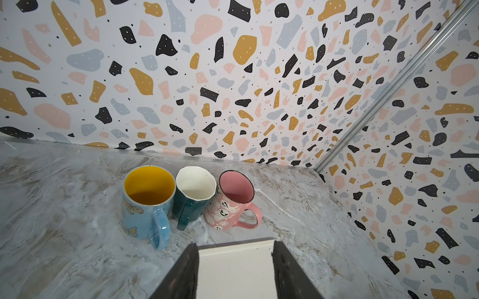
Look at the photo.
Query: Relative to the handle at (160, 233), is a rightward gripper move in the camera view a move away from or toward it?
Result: away from
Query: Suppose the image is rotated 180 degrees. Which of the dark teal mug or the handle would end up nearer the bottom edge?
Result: the dark teal mug
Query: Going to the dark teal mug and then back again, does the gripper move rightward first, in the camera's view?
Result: no
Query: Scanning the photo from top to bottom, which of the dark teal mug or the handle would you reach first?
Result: the dark teal mug
